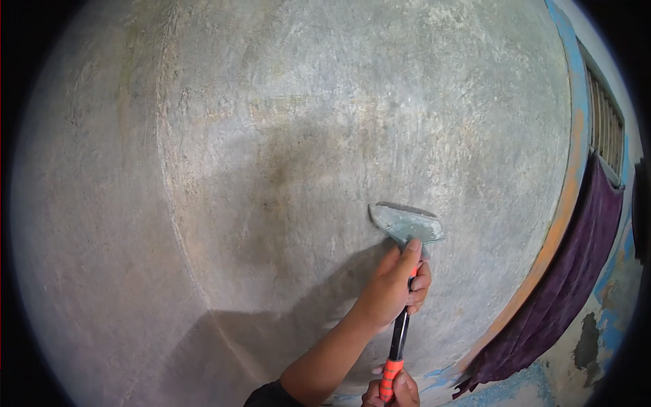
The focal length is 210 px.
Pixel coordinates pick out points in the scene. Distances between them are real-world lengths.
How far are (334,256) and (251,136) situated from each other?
0.203 m

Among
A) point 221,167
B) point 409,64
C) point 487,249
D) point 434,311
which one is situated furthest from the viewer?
point 434,311

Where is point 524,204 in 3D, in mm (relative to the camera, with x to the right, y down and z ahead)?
(339, -11, 246)

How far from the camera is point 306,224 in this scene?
11.17 inches

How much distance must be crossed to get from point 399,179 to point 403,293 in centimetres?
13.6

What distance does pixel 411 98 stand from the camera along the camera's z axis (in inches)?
8.12

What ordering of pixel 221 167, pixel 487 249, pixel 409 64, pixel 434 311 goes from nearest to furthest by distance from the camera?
pixel 409 64, pixel 221 167, pixel 487 249, pixel 434 311

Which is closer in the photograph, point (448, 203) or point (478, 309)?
point (448, 203)

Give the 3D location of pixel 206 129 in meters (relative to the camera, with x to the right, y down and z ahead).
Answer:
(-0.169, -0.112, 0.233)

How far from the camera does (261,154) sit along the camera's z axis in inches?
9.72

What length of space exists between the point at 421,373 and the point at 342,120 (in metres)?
0.771

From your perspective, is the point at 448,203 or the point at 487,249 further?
the point at 487,249

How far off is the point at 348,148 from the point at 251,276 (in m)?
0.263

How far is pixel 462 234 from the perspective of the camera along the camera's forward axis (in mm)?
277

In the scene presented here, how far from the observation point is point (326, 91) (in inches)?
8.30

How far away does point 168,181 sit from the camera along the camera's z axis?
0.868 ft

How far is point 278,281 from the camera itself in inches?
13.11

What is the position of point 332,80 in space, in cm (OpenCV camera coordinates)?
(0.2, -14.9, 20.4)

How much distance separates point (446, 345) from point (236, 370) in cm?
65.8

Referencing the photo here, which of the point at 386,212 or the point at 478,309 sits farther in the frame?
the point at 478,309

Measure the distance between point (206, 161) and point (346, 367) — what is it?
0.362 metres

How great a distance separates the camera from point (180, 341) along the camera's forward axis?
273 millimetres

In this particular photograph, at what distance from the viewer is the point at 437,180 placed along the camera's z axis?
9.70 inches
